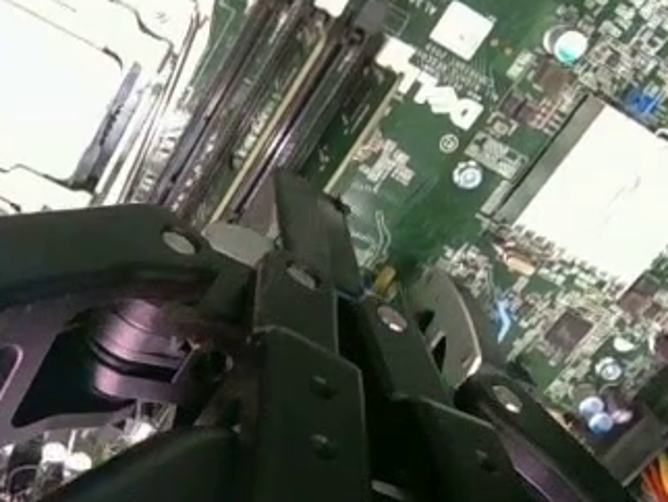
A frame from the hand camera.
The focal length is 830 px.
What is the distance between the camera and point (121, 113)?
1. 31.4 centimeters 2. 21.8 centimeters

2. 21.8 centimeters

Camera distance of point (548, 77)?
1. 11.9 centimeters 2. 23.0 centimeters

2. 23.0 centimeters

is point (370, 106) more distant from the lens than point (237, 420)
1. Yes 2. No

1. Yes

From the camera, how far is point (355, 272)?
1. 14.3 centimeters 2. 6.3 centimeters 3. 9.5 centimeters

1. 14.3 centimeters

